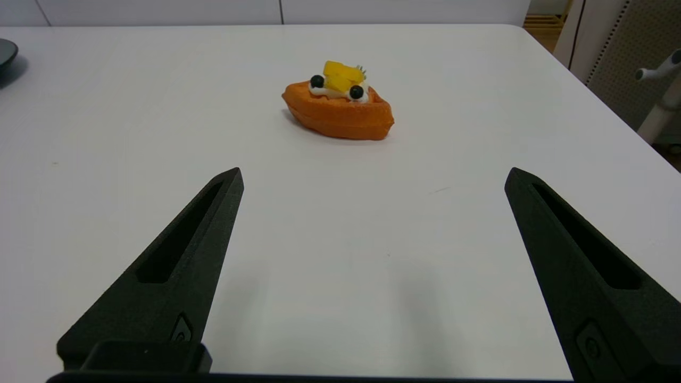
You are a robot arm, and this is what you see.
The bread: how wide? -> 6.8 cm
